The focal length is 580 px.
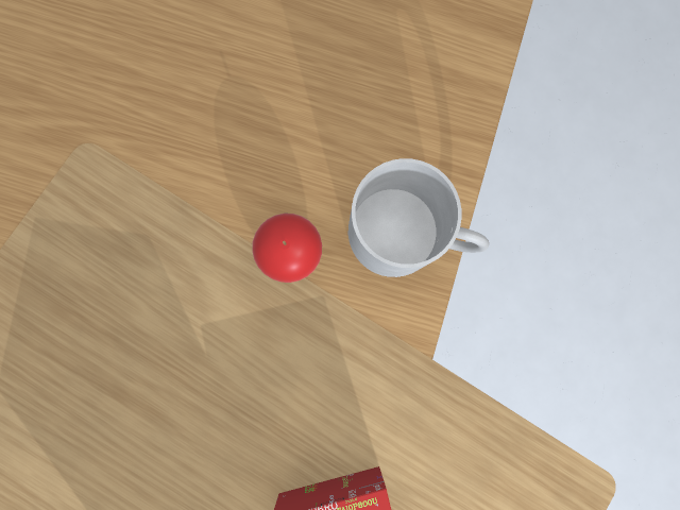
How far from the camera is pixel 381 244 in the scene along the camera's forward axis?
1.866 feet

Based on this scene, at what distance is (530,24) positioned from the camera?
126.2cm

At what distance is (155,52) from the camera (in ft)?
1.939

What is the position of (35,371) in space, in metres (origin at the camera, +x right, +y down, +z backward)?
(-0.282, 0.108, -0.556)

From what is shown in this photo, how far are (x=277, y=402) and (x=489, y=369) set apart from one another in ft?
2.400

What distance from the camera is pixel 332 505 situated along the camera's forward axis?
0.475 m

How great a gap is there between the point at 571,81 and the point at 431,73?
802mm

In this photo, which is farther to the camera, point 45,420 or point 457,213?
point 45,420

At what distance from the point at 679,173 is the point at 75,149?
3.932 feet

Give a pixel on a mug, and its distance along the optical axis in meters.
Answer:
(407, 219), 0.572 meters

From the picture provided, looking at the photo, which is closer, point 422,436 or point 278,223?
point 278,223

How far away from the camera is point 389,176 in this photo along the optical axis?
52.0cm

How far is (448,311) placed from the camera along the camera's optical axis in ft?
3.909

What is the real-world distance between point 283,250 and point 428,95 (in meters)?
0.228

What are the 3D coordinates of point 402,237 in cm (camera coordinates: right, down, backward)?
(6.2, -1.7, -57.0)

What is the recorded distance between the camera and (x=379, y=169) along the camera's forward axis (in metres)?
0.474

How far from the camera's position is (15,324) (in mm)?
560
